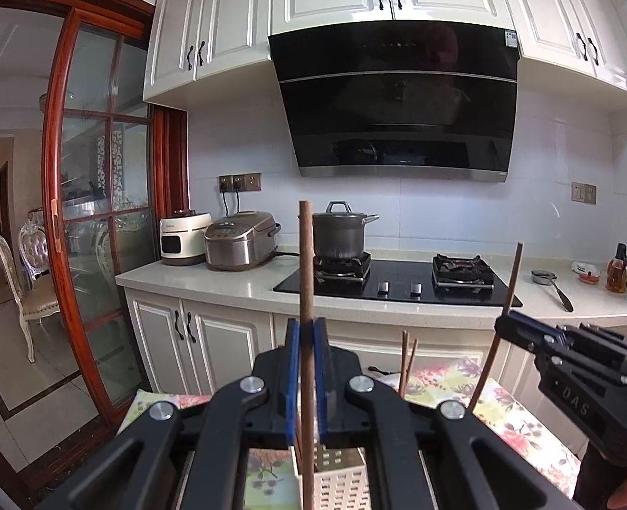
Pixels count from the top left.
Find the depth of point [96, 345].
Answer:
Approx. 113.1 cm
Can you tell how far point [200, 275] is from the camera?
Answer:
Approx. 112.9 cm
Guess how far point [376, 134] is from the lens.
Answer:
Approx. 106.0 cm
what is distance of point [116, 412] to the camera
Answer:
Approx. 114.2 cm
